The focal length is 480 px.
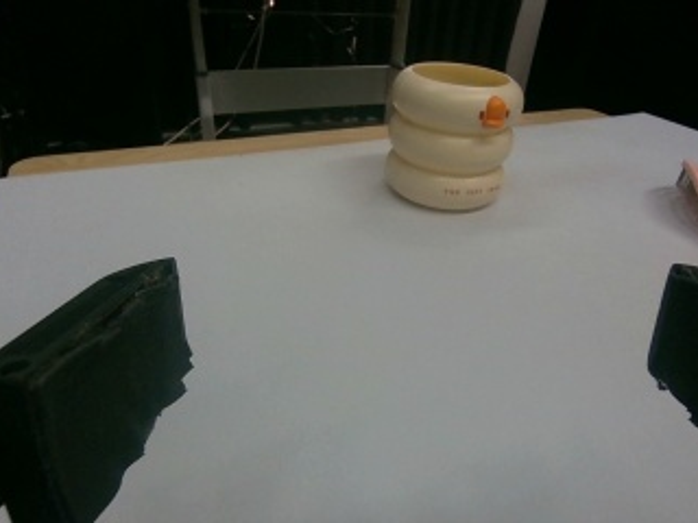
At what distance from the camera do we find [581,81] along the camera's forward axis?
1461 mm

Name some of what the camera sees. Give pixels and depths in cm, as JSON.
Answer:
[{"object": "cup", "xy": [452, 134], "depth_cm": 34.7}]

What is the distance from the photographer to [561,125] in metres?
0.605

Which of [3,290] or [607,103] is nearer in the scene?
[3,290]

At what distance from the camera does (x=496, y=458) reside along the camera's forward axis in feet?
0.653

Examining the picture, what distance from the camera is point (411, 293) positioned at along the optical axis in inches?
11.52

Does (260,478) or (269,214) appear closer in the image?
(260,478)

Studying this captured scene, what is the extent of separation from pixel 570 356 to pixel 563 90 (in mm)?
1504

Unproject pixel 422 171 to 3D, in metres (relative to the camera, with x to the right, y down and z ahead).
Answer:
(0.058, -0.071, 0.371)

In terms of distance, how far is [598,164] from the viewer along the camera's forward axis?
49.8 cm

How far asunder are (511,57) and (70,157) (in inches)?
82.41

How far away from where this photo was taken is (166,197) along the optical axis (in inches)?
15.03

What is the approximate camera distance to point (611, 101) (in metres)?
1.415

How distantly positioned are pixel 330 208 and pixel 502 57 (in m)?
2.126

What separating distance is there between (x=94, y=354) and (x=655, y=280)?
0.354m

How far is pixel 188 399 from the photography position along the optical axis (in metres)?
0.219

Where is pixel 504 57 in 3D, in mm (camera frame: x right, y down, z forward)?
(731, -954, 2171)

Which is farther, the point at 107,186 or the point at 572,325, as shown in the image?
the point at 107,186
